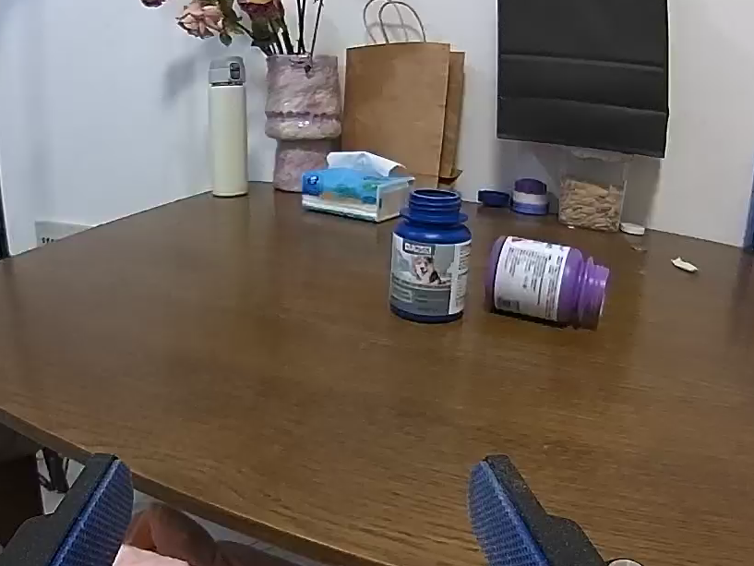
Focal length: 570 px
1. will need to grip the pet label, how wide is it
approx. 2.4in
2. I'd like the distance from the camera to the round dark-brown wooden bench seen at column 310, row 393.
approx. 13.9in
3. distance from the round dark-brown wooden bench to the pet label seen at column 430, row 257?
approx. 6.0in
